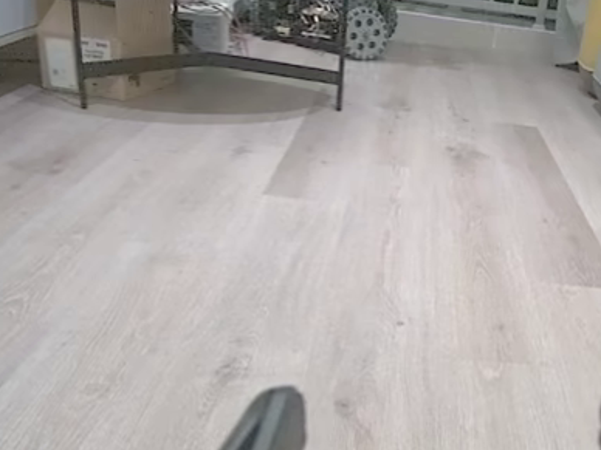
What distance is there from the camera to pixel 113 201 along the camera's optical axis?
1.611 meters

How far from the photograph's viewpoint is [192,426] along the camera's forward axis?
0.947m

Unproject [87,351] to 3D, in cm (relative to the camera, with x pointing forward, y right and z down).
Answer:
(110.3, -28.4, 17.5)

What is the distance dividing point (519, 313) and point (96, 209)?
0.836 meters

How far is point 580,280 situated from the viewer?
1.343m

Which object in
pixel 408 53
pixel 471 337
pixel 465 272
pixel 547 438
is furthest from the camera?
pixel 408 53

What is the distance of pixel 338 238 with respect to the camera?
147.7cm

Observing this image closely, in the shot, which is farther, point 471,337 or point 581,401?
point 471,337

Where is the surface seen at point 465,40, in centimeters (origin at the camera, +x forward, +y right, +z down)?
(359.9, 76.8, -86.8)

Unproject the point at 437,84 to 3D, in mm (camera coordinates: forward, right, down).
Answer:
(2780, 492, -512)

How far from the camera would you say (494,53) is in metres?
3.479

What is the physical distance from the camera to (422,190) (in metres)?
1.749

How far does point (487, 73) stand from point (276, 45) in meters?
0.841

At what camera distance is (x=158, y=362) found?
108.1cm

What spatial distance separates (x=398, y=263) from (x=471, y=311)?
0.677 feet

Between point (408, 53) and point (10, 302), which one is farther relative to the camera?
point (408, 53)

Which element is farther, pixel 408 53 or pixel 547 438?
pixel 408 53

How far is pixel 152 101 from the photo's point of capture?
2308 millimetres

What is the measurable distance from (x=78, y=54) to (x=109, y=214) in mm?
709

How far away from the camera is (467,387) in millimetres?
1021

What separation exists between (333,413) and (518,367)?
29.8cm

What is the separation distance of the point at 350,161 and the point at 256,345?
878 millimetres

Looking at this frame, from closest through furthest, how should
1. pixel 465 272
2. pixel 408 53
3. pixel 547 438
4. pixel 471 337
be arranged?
pixel 547 438 < pixel 471 337 < pixel 465 272 < pixel 408 53
